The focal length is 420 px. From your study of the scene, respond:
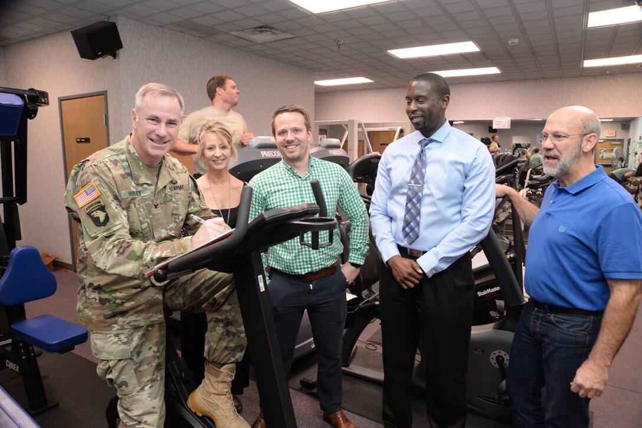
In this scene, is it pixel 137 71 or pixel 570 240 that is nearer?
pixel 570 240

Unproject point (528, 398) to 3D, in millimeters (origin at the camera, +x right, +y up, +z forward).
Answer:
(876, -782, 1770)

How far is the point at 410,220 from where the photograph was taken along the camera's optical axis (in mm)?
1952

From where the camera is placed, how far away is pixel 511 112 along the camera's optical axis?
10.1m

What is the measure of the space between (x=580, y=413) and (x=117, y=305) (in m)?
1.78

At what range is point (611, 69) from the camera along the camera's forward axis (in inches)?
338

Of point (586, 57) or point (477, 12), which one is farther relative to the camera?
point (586, 57)

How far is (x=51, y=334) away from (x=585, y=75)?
1069cm

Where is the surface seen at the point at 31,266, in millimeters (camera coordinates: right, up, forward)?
(-1632, -298, 2361)

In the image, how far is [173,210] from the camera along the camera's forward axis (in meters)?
1.72

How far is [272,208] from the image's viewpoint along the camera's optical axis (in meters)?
2.04

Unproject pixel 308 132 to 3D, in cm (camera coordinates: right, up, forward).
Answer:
(-6, 41, 213)

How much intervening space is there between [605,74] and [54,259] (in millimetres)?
10989

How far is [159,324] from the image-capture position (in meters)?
1.65

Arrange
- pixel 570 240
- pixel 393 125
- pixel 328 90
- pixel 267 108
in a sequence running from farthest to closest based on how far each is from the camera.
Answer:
pixel 328 90, pixel 393 125, pixel 267 108, pixel 570 240

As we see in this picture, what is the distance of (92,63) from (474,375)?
5444mm

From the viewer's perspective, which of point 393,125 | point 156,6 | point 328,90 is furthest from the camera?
point 328,90

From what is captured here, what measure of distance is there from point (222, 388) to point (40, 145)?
5.87 meters

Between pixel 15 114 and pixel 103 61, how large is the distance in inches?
125

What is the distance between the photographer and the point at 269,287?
6.69 ft

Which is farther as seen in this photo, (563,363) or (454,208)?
(454,208)

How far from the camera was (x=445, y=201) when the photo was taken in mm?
1902

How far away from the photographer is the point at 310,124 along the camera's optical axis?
2.17 meters
